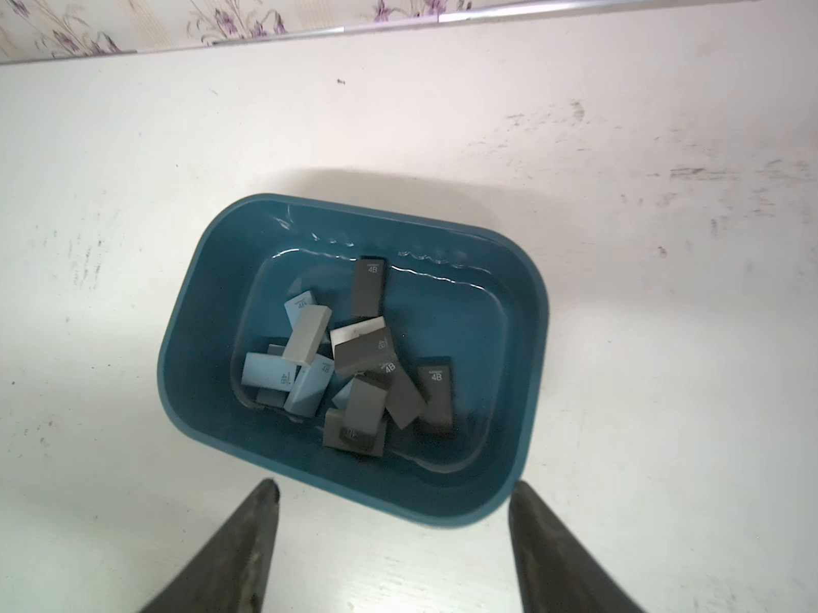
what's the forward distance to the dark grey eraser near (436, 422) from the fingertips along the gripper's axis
12.3 cm
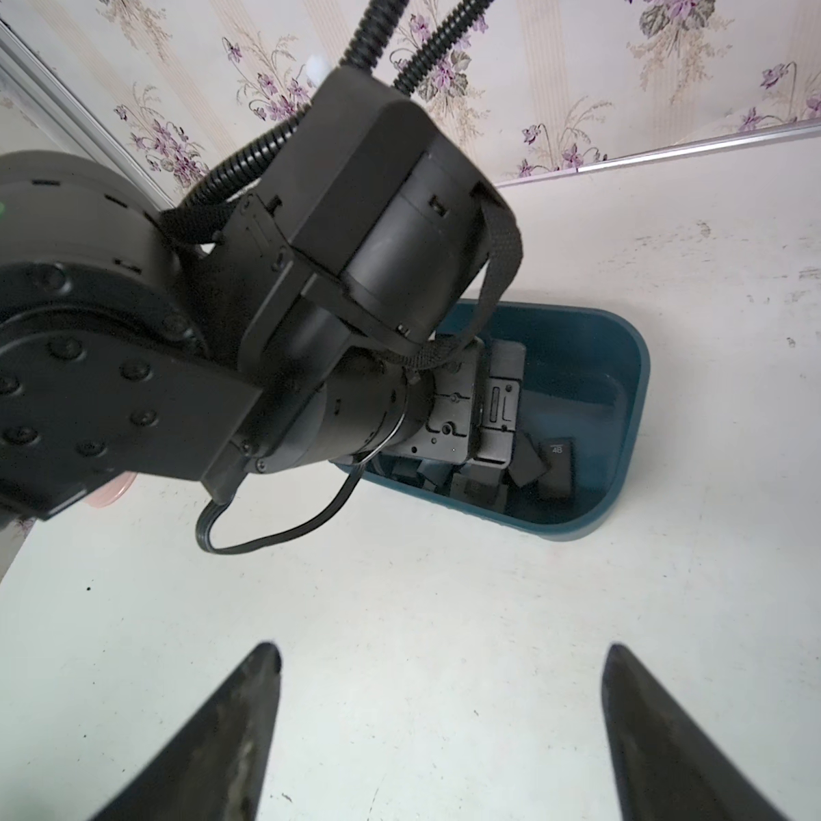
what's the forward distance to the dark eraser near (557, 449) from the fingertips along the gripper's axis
24.9 cm
